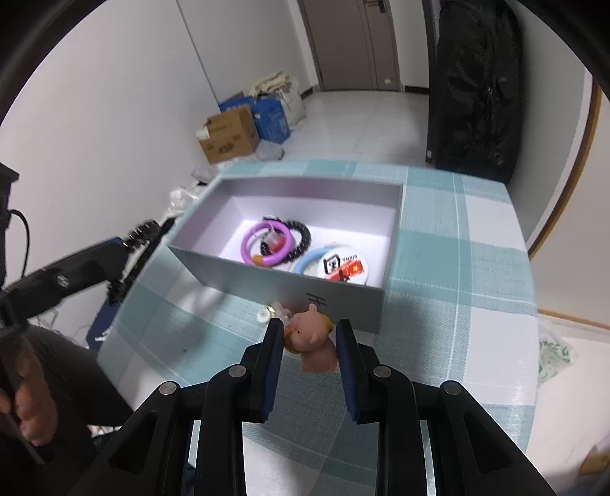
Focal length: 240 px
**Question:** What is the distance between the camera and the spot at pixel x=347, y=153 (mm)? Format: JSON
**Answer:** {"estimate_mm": 1109}

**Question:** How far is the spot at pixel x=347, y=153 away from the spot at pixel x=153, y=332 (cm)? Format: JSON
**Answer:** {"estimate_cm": 117.1}

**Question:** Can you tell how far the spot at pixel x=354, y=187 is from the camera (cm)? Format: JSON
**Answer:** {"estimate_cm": 18.2}

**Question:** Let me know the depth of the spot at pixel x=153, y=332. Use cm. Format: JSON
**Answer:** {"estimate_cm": 20.0}

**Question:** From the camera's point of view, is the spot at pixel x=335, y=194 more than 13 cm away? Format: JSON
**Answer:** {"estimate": true}

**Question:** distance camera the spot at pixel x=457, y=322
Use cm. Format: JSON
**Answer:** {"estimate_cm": 15.0}

